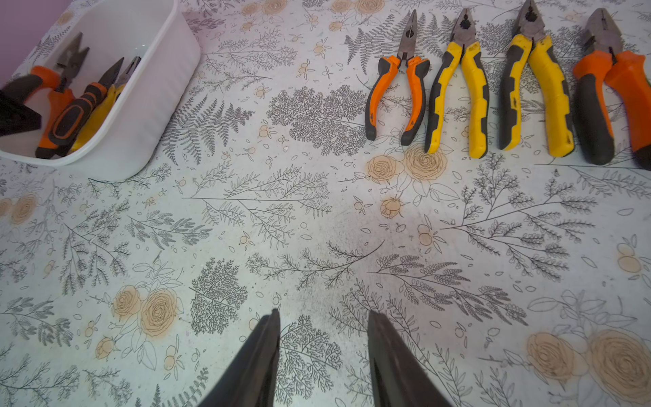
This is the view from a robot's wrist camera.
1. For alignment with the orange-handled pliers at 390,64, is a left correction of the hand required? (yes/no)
No
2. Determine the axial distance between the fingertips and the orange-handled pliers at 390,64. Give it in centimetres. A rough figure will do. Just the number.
22
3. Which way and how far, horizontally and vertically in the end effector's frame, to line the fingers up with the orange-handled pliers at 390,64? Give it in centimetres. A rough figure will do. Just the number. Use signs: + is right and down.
[7, -10]
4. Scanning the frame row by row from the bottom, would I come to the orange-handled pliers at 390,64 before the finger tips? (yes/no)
No
